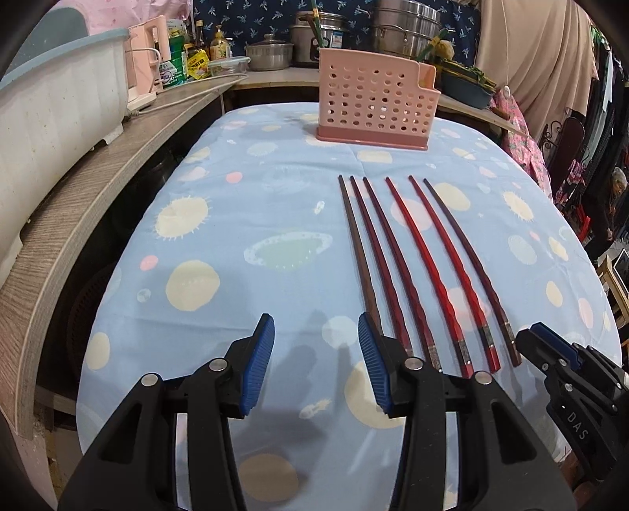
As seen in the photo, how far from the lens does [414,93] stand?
27.3 cm

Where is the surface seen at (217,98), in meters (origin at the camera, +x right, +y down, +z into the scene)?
(-0.264, -0.421, 0.514)

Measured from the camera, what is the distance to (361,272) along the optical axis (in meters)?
0.19

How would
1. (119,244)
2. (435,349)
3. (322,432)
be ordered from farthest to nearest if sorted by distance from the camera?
1. (119,244)
2. (435,349)
3. (322,432)

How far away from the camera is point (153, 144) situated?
225 millimetres

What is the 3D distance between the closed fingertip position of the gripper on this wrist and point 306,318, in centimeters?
3.5

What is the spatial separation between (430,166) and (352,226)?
18.9 cm

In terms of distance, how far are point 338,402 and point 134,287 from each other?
189 mm

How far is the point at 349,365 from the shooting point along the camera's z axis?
14.3 centimetres

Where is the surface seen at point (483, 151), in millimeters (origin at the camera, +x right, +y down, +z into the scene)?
(360, -221, 389)

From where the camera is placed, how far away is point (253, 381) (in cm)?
7.7

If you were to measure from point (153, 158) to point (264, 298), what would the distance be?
1.517 feet

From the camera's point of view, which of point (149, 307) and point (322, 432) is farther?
point (149, 307)

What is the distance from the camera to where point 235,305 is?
0.17 m

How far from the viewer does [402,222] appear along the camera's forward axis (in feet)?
0.74

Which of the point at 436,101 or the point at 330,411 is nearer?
the point at 330,411

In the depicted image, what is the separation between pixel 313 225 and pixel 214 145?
240 mm

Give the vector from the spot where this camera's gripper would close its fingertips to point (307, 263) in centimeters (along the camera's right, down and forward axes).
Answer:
(-0.6, -2.7, 6.3)

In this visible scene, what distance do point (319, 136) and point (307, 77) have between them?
16.62 inches

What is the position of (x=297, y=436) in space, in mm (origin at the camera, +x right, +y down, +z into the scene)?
(-11, 107, 112)

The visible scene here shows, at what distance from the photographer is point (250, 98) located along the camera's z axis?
0.61 meters

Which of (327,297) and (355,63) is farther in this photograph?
(355,63)

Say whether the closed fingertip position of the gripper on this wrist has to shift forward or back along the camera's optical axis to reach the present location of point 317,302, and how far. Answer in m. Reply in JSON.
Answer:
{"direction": "forward", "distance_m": 0.041}

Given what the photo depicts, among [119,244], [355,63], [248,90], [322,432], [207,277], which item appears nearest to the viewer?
[322,432]

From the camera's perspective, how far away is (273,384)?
133mm

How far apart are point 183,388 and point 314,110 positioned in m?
0.52

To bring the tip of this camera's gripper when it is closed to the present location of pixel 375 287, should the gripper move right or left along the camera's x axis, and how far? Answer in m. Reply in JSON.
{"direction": "right", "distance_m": 0.046}
